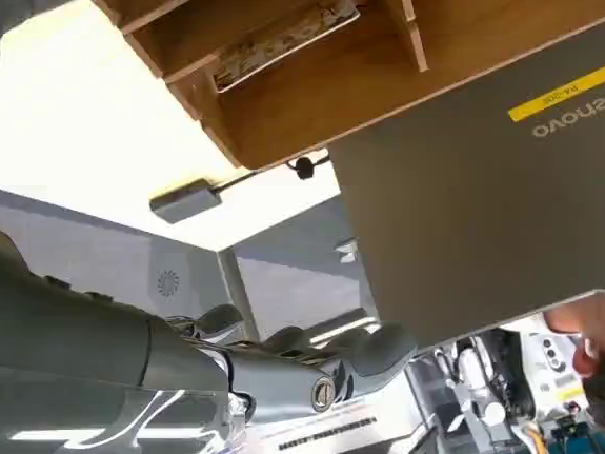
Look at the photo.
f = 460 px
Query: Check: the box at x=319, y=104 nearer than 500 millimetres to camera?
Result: Yep.
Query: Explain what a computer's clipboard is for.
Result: A clipboard temporarily stores copied or cut data so that it can be pasted elsewhere.
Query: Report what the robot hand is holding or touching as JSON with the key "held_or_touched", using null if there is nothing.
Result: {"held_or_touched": "grey laptop"}
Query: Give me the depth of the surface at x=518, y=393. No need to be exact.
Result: Around 1803 millimetres.
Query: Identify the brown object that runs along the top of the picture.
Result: It is a piece of wooden furniture with open compartments.
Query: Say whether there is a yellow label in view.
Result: Yes, there is a yellow label in view.
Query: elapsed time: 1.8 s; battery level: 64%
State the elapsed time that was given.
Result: The elapsed time is 1.8 s.
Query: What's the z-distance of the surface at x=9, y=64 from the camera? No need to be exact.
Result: Around 273 millimetres.
